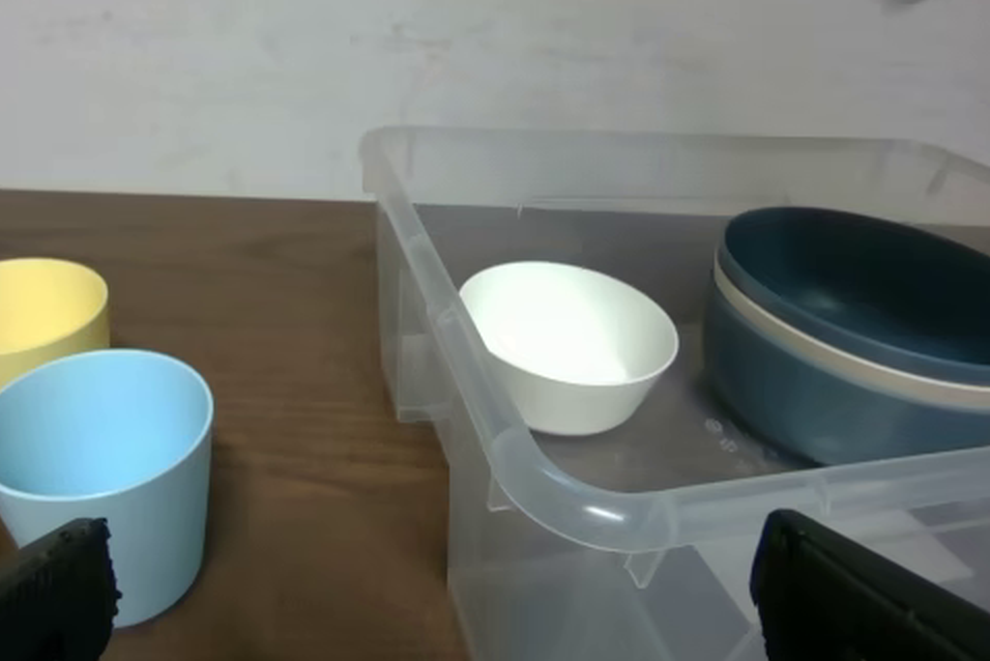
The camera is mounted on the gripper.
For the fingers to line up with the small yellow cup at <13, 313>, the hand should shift 19.1cm left.
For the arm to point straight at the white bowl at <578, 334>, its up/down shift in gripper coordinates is 12.1cm down.
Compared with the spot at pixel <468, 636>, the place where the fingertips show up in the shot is higher.
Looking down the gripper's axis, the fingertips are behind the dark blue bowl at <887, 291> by 30.8cm.
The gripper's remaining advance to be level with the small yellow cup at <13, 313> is 21.0cm.
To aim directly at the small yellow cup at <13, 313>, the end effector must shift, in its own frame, down.
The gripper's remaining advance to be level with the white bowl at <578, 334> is 29.3cm.
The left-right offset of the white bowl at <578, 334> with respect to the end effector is 9.6cm right.
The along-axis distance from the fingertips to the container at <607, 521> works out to 4.4cm.
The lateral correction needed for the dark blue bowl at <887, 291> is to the right.
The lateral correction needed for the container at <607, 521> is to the right.
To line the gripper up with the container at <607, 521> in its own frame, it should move 4.3cm right and 3.6cm down.
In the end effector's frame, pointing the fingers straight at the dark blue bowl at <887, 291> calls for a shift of 29.0cm right and 9.8cm down.
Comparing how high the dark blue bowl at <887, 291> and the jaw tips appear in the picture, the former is higher.
